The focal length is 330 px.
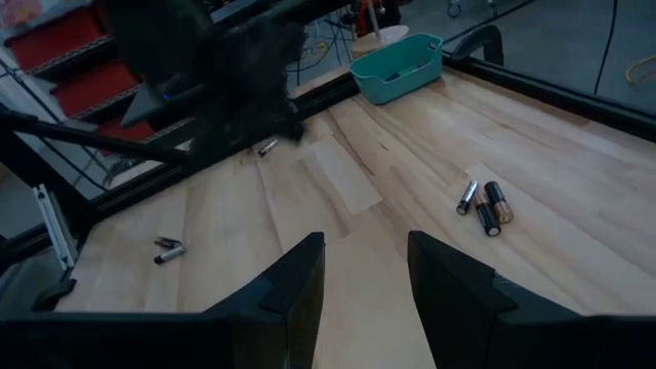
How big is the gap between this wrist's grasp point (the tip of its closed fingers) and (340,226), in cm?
28.2

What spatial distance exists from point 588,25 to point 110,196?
2.90 m

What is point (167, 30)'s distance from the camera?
255 millimetres

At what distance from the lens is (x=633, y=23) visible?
2046 mm

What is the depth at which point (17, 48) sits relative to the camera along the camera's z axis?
199.3 centimetres

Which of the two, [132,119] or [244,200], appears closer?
[244,200]

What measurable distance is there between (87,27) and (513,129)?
2.53m

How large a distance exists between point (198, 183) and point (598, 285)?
567 millimetres

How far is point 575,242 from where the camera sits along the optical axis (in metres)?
0.28

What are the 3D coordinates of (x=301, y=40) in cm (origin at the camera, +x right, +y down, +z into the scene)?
(-3.3, -16.4, 37.3)

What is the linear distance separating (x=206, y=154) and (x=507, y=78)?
42.5 centimetres

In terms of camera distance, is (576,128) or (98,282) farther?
(98,282)

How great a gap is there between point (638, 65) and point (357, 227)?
218.6 centimetres

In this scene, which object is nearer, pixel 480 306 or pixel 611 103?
pixel 480 306

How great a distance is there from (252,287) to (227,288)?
0.34 m

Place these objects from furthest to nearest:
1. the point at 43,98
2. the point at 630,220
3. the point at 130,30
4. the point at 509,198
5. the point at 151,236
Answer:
the point at 43,98, the point at 151,236, the point at 509,198, the point at 630,220, the point at 130,30

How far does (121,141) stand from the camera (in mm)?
573

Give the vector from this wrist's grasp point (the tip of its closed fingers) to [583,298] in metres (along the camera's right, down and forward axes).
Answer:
(0.176, 0.064, 0.134)

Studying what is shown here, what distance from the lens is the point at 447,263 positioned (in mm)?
79

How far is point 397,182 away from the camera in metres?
0.41

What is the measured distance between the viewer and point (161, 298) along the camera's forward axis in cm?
40.1

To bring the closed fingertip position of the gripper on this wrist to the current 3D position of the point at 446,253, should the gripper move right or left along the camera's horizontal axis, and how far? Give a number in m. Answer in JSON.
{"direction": "right", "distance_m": 0.020}

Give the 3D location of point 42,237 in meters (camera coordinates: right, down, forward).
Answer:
(-0.538, 0.095, 0.616)

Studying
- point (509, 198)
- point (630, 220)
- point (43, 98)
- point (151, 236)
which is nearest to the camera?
point (630, 220)

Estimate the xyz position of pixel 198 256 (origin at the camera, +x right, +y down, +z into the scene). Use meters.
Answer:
(-0.175, 0.092, 0.438)

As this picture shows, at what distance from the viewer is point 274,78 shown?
333mm

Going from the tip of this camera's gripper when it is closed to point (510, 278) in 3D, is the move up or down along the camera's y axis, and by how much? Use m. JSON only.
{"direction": "down", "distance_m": 0.057}
